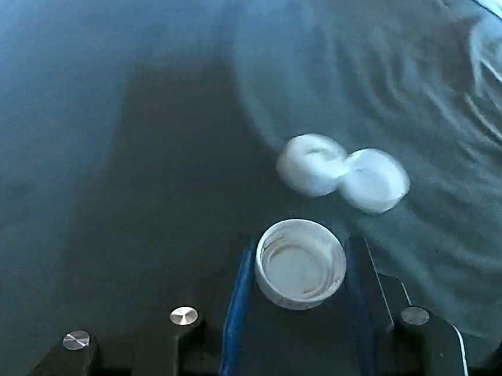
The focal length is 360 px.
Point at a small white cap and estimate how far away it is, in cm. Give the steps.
Location: (300, 264)
Opposite edges: (300, 219), (300, 310)
Apparent size = 310 − 219 = 91 px
Actual size ≈ 3.2 cm
Distance = focal length × actual size ÷ apparent size = 360 × 3.2 ÷ 91 = 12.7 cm
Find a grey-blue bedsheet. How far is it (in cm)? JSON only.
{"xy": [118, 142], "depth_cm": 16.4}
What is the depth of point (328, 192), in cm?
16.6
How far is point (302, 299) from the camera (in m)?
0.114
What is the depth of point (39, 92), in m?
0.172
